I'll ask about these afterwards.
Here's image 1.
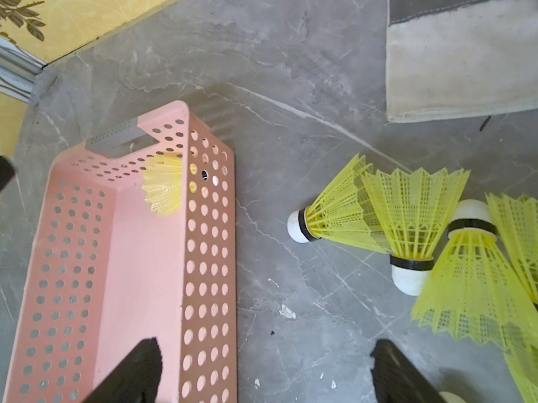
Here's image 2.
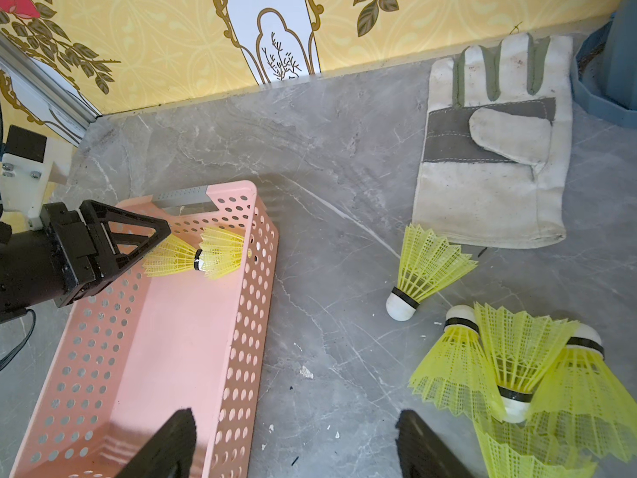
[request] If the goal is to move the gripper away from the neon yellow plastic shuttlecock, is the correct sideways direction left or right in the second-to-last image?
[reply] left
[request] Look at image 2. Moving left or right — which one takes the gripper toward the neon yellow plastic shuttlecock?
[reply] right
